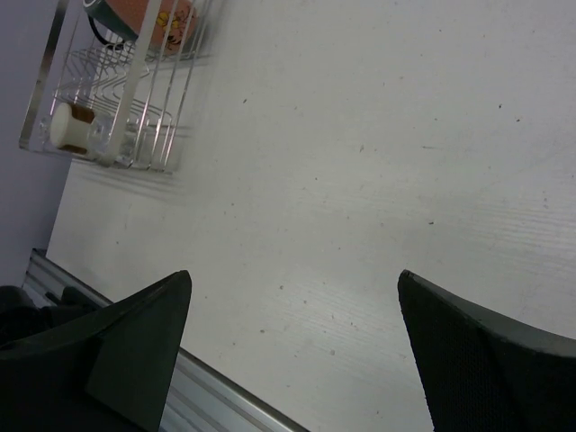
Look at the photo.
How far does the camera sit from the spot at <139, 326>, in centimetres? Reply in plain English.
Roughly 10.0 centimeters from the viewpoint.
Quick one: depth of the spot at <399, 58>, in centimetres? Reply in plain English.
33.3 centimeters.
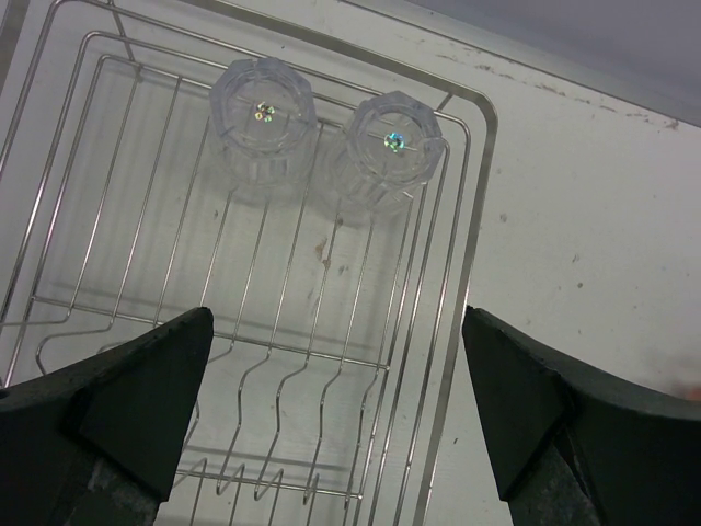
How far does the camera sit from the spot at <285, 495>, in centimetres? Reply in plain English.
Roughly 36.3 centimeters from the viewpoint.
Quick one: depth of the spot at <326, 24>, in centimetres? Reply in plain English.
39.3 centimeters.
